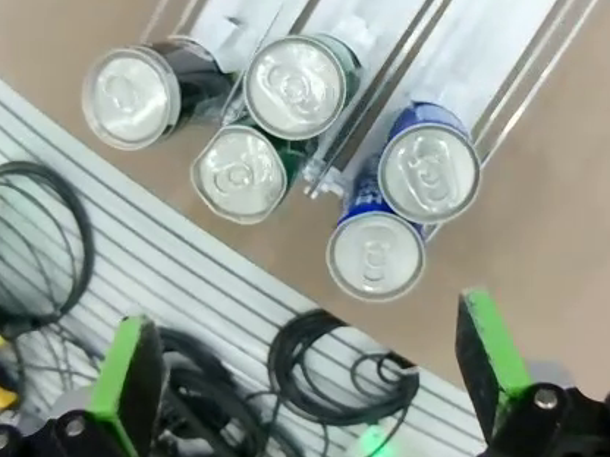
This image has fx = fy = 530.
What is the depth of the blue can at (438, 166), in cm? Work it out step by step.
True span ≈ 5.0 cm
Edges: (385, 149), (478, 180)
Span in pixels = sqrt((478 - 385)^2 + (180 - 149)^2) = 98 px
Depth = focal length * true span / span in pixels = 530 * 5.0 / 98 = 27.0 cm
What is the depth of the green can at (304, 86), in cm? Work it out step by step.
True span ≈ 5.0 cm
Edges: (258, 51), (339, 112)
Span in pixels = sqrt((339 - 258)^2 + (112 - 51)^2) = 101 px
Depth = focal length * true span / span in pixels = 530 * 5.0 / 101 = 26.2 cm
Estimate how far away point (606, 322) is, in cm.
42.4
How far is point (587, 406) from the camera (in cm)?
9.4
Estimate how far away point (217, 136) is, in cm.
26.6
